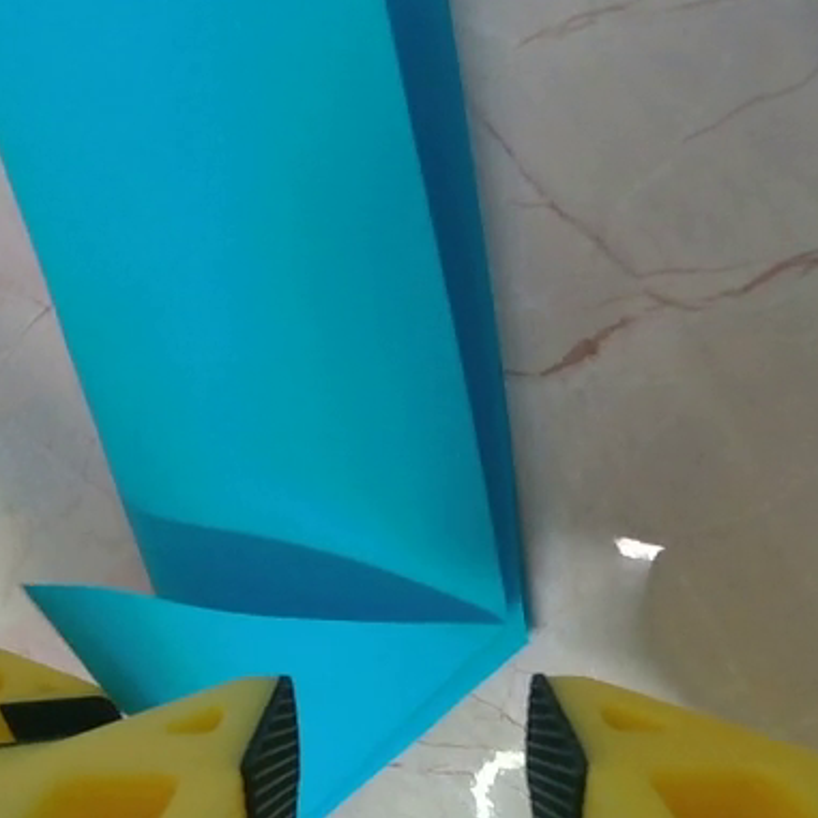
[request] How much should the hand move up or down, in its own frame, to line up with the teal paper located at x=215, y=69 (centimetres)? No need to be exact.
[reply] up by 6
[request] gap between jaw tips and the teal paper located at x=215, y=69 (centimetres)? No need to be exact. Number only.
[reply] 8
